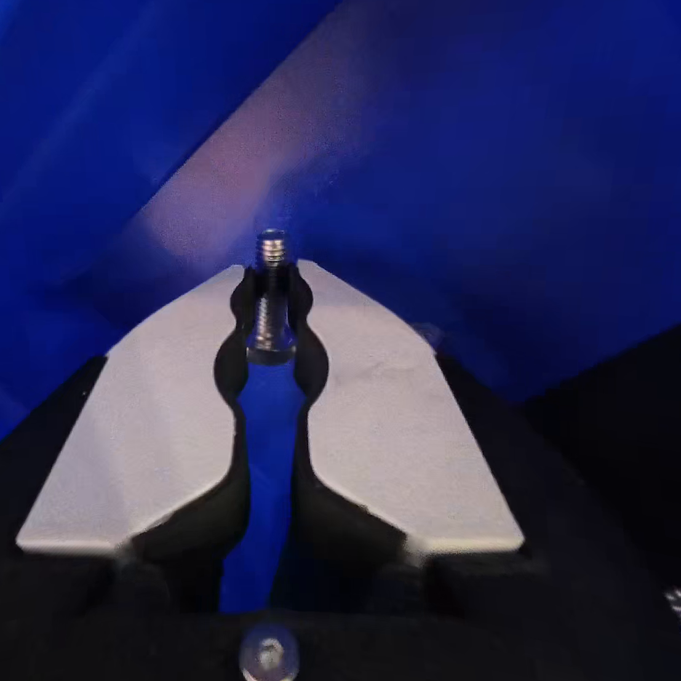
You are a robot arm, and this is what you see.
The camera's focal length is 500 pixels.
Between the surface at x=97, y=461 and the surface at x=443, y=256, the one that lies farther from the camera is the surface at x=443, y=256.
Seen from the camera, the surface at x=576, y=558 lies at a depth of 0.068 m.
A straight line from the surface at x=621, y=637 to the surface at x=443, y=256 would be 0.112 m long.
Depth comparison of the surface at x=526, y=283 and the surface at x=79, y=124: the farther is the surface at x=526, y=283.
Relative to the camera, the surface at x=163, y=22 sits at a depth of 0.070 m.
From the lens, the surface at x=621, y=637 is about 0.061 m away.
